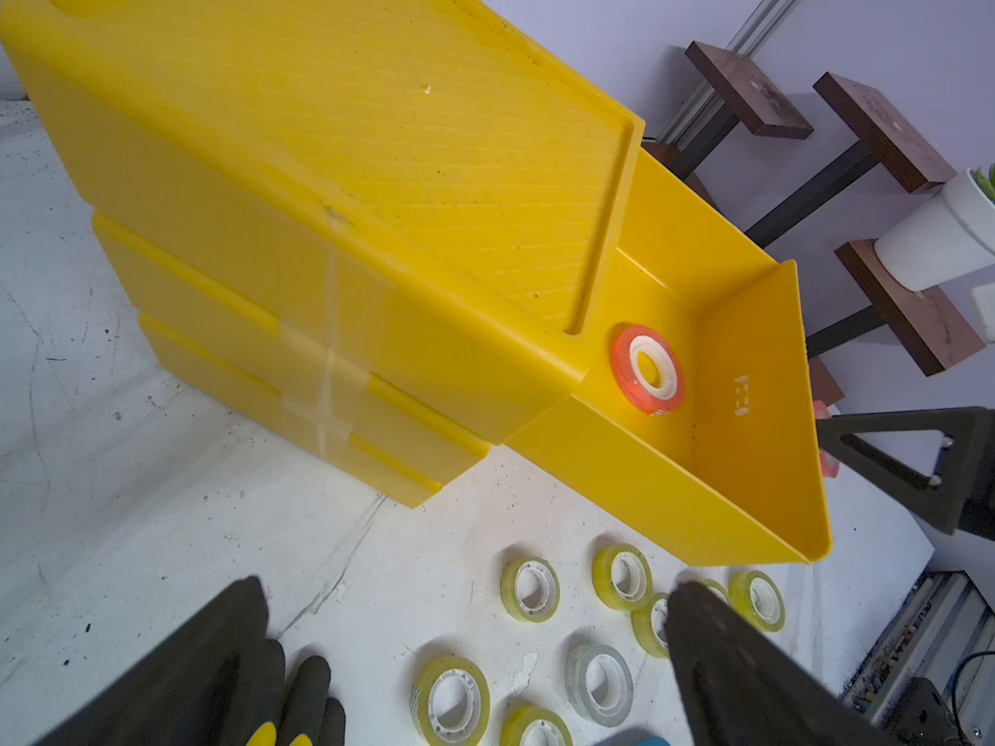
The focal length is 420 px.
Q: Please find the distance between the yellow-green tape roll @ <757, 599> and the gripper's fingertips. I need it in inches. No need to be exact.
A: approx. 17 in
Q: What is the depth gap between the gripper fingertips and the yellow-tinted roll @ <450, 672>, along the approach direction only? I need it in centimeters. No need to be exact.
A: approx. 10 cm
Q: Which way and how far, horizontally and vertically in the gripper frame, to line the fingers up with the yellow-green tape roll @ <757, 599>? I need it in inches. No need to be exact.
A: 11 in right; 11 in down
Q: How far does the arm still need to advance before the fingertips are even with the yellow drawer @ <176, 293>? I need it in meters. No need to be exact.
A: approx. 0.12 m
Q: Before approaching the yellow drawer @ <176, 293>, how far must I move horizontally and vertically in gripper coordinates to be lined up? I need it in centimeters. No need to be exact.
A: 13 cm left; 3 cm up
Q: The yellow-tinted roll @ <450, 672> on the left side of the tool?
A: yes
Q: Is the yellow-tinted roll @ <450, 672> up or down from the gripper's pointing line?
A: down
